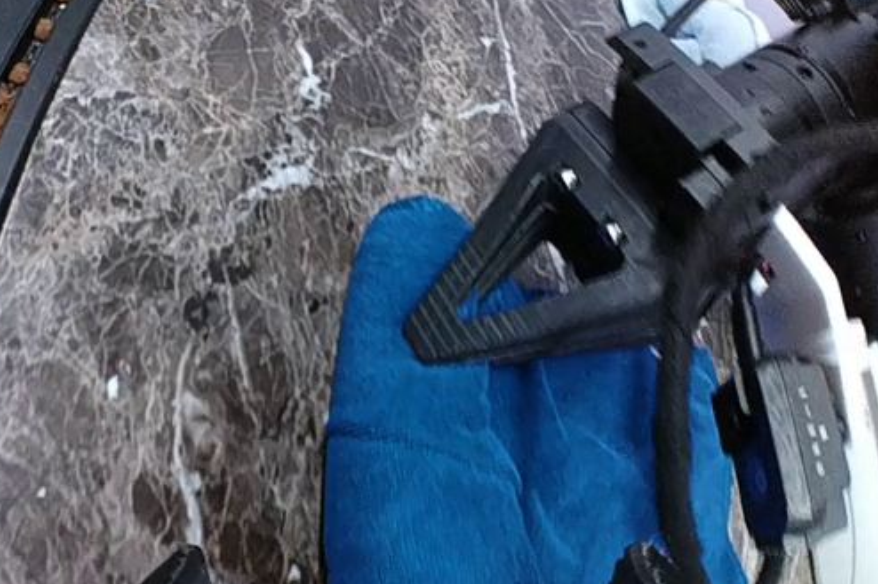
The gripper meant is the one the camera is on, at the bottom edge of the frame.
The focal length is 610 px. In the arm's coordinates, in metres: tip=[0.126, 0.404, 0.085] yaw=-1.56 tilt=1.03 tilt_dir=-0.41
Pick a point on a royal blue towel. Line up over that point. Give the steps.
Royal blue towel: pixel (489, 489)
Spot straight below the gripper: (259, 564)
Offset right in the image ≈ 0.049 m
Offset up in the image ≈ 0.021 m
Image right, in the arm's axes = (cos(yaw), sin(yaw)) = (cos(-1.56), sin(-1.56)) = (0.011, -1.000)
Image up, in the arm's axes = (-sin(yaw), cos(yaw)) = (1.000, 0.011)
Move = offset right × image right + offset up × image up = 0.049 × (0.011, -1.000) + 0.021 × (1.000, 0.011) = (0.022, -0.049) m
Goal = tip + move = (0.126, 0.404) + (0.022, -0.049) = (0.148, 0.355) m
Distance to move = √(0.022² + (-0.049)²) = 0.054 m
Already lined up (within 0.02 m)? 0.054 ≥ 0.02, so no
